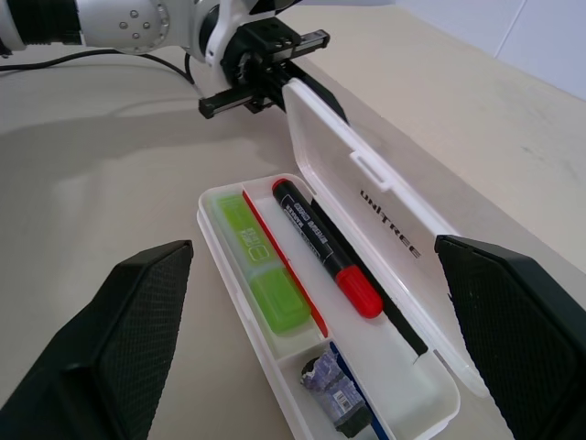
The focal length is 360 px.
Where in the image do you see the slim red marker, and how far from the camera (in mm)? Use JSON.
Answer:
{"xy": [325, 246], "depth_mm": 249}

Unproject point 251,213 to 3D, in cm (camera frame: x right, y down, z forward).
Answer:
(-2.7, -0.5, 26.3)

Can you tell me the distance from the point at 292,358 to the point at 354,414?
0.136 feet

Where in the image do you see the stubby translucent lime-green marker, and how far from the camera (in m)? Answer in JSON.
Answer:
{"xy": [257, 269], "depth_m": 0.228}

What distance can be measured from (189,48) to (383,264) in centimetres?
22.9

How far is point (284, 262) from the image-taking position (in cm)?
23.4

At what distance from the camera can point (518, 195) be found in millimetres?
338

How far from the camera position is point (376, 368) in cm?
20.6

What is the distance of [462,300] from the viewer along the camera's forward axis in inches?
3.48

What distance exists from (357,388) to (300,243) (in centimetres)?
10.9

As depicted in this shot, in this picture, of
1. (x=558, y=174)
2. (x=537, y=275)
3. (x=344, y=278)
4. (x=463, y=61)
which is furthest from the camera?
(x=463, y=61)

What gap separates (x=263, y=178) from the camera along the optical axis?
28.6cm

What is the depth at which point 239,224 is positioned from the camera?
0.826 ft

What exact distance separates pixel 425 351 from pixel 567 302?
16.4 centimetres

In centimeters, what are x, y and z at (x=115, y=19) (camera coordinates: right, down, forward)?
(-12.5, -14.6, 26.0)

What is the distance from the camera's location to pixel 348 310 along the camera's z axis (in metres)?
0.23

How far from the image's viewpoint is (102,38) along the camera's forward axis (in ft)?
0.88

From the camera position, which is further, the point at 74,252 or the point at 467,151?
the point at 467,151

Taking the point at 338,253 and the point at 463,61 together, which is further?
the point at 463,61
